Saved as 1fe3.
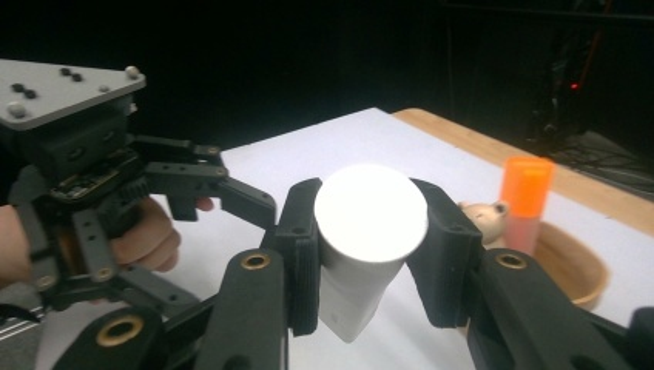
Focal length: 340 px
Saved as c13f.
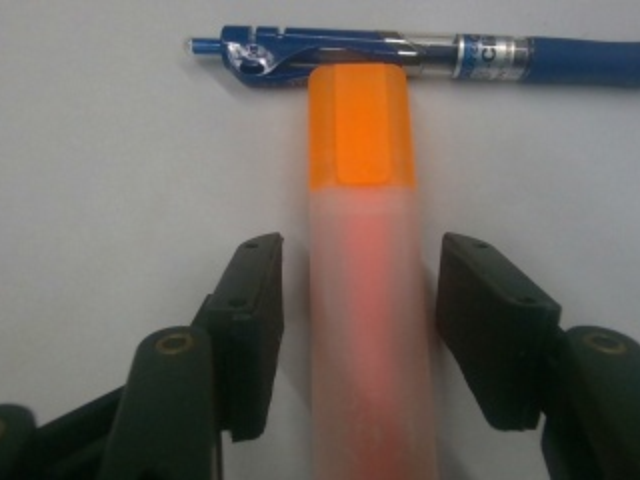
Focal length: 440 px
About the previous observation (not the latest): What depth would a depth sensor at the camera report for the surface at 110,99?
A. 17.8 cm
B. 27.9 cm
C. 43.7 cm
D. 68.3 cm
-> A
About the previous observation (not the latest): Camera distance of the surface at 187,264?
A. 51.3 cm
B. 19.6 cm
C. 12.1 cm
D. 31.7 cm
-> D
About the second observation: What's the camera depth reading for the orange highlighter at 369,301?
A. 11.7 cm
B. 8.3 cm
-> B
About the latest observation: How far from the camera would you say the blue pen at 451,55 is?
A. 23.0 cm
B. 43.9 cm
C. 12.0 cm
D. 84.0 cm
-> C
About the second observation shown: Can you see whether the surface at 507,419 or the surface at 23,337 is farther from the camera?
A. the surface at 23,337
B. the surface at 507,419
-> A
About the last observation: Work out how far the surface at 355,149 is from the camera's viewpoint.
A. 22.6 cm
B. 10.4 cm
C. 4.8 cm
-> B
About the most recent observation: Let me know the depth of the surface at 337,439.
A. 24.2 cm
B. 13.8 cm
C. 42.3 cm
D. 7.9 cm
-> D
